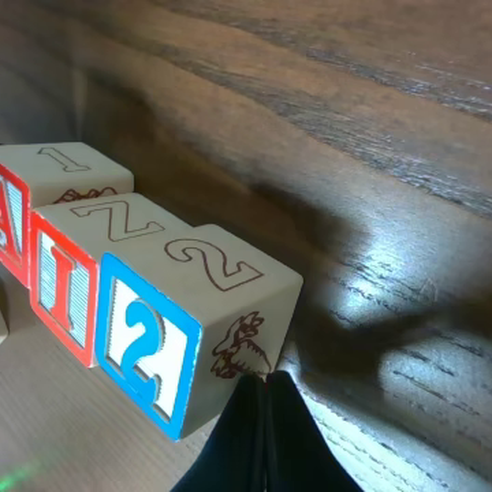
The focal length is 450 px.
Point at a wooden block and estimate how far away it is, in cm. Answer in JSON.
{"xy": [85, 230], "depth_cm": 9.7}
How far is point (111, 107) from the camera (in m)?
0.126
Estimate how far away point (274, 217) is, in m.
0.097
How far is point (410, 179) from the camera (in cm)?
7.7
